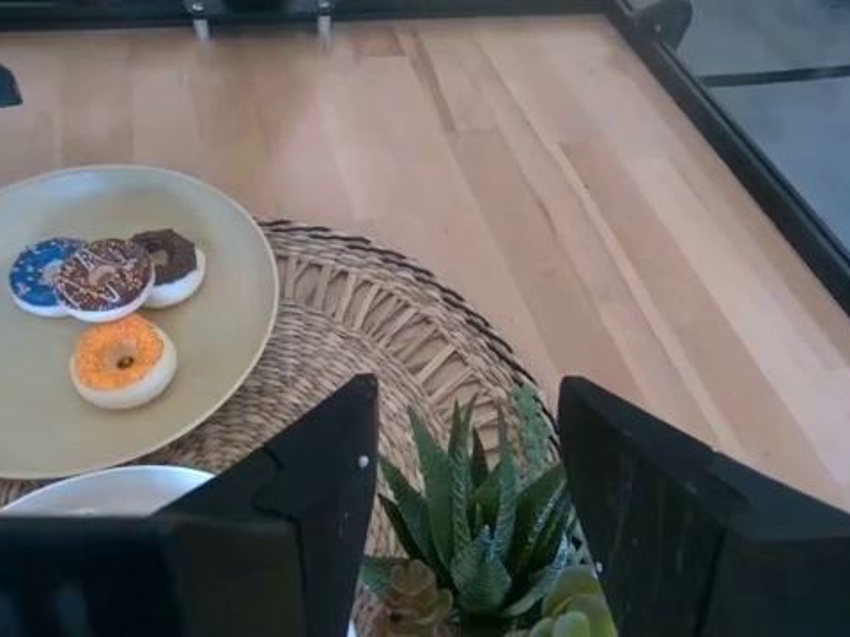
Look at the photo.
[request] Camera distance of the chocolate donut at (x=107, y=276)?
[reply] ~301 mm.
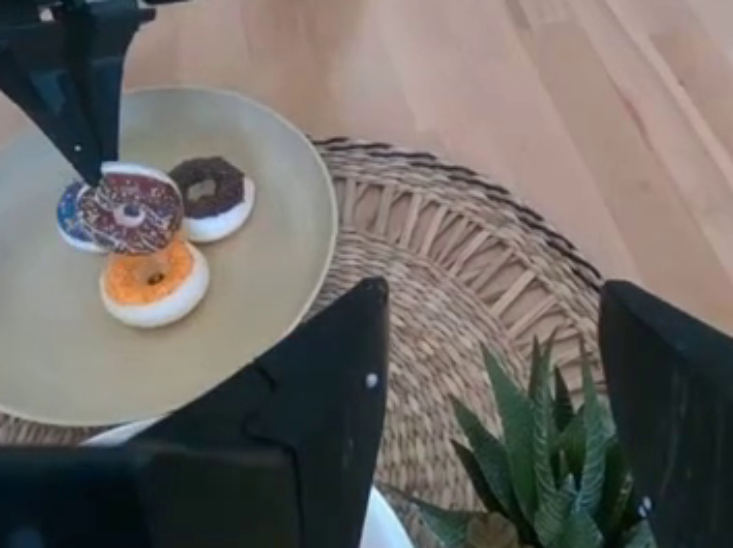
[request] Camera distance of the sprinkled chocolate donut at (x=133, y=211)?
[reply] ~326 mm.
